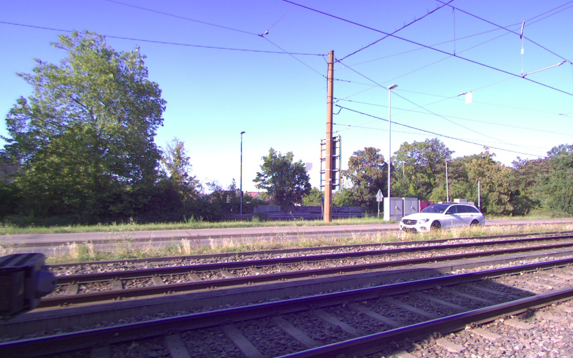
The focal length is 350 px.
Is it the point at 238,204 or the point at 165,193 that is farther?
the point at 238,204

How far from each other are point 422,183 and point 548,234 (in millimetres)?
48505

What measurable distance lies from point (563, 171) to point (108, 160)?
2330 inches

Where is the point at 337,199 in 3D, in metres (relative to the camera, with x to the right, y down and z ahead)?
(7.39, 2.78, 49.18)

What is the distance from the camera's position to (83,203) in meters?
26.4

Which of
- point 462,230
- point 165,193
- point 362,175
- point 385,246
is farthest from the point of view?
point 362,175

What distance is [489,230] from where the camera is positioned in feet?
45.8

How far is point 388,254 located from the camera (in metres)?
9.27

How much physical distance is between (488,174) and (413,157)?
1361 centimetres

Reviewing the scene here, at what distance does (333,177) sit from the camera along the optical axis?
23.0 metres

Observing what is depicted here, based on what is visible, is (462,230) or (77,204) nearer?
(462,230)

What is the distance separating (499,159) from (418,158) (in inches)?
709

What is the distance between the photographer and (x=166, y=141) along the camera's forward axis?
43.9m

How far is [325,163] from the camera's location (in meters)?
22.9

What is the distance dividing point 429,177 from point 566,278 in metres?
53.5

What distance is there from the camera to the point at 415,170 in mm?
57672

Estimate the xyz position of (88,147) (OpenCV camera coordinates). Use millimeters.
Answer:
(-13524, -2069, 24629)

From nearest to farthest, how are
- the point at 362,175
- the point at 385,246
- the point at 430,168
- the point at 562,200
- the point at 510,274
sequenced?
the point at 510,274, the point at 385,246, the point at 562,200, the point at 362,175, the point at 430,168

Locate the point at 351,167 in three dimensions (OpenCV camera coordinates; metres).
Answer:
(9.08, -1.57, 47.72)

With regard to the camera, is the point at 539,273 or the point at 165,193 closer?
the point at 539,273

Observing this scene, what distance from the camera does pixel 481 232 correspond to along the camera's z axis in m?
13.4

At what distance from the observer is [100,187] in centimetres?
2940

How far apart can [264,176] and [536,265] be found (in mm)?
34347
